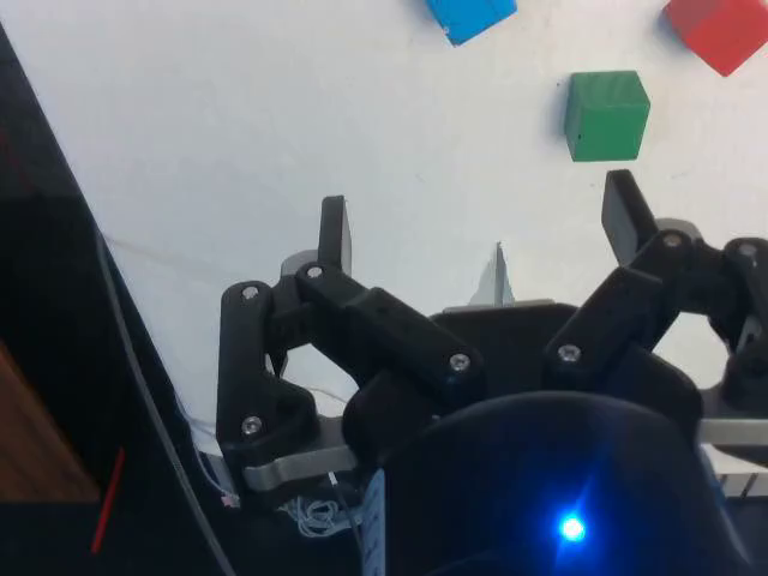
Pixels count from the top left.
width across the green cube at (609, 105)	6.1cm
